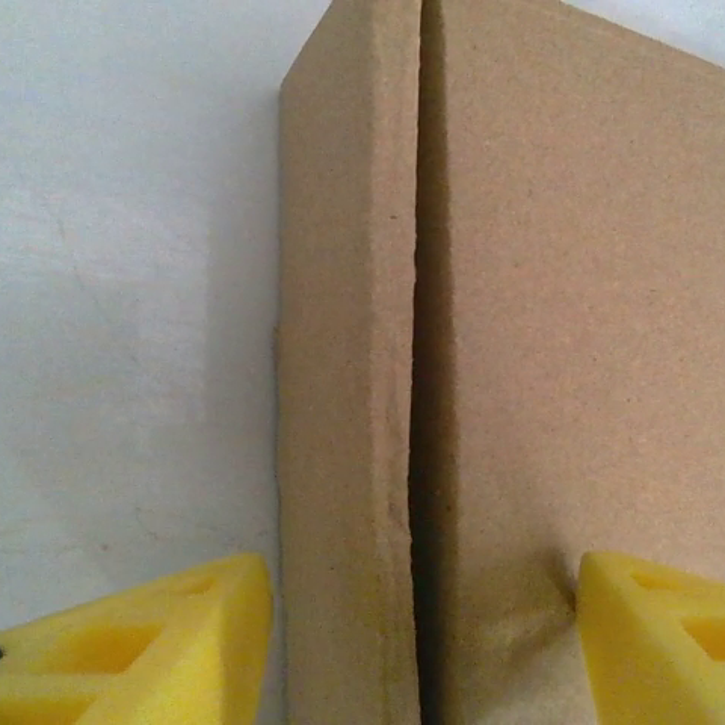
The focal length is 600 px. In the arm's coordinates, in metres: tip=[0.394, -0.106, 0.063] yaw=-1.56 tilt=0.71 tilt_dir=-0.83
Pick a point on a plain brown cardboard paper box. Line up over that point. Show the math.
Plain brown cardboard paper box: pixel (651, 240)
Going straight down, the gripper lands at: (423, 582)
Gap right in the image ≈ 0.048 m
Gap up in the image ≈ 0.057 m
Image right, in the arm's axes = (cos(yaw), sin(yaw)) = (cos(-1.56), sin(-1.56)) = (0.011, -1.000)
Image up, in the arm's axes = (-sin(yaw), cos(yaw)) = (1.000, 0.011)
Move = gap right * image right + gap up * image up = 0.048 * (0.011, -1.000) + 0.057 * (1.000, 0.011) = (0.058, -0.047) m
Target = tip + move = (0.394, -0.106) + (0.058, -0.047) = (0.452, -0.153) m
Length of the move = sqrt(0.058^2 + (-0.047)^2) = 0.075 m
Lined up before moving (within 0.02 m)? 0.075 >= 0.02, so no
